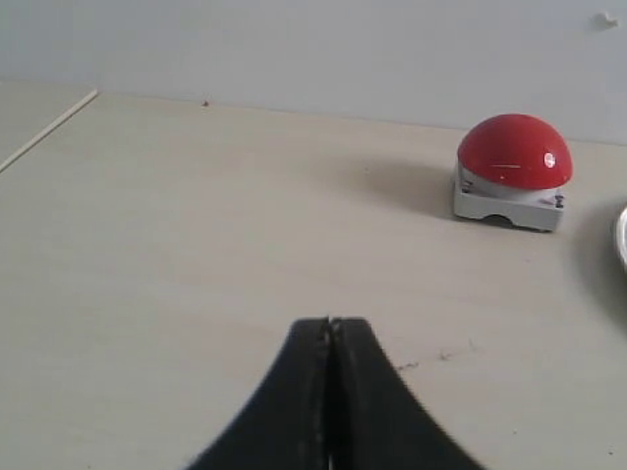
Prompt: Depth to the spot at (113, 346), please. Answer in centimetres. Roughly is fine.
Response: Approximately 41 cm.

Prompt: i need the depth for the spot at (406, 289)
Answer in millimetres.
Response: 462 mm.

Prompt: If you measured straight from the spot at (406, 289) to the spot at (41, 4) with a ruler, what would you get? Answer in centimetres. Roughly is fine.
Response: Just about 55 cm.

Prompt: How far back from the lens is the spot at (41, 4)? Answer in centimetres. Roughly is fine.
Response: It's 74 cm away.

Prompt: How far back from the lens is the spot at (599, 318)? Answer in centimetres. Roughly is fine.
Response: It's 44 cm away.

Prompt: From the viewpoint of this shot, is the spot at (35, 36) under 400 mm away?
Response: No

